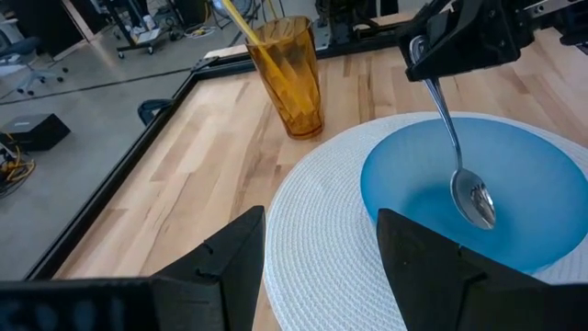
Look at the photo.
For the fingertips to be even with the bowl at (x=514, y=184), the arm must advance 17 cm.
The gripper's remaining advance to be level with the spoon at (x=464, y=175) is 17 cm.
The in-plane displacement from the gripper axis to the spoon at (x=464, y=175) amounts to 15 cm to the right and 5 cm down.
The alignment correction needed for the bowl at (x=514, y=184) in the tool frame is 20 cm to the right and 5 cm down.
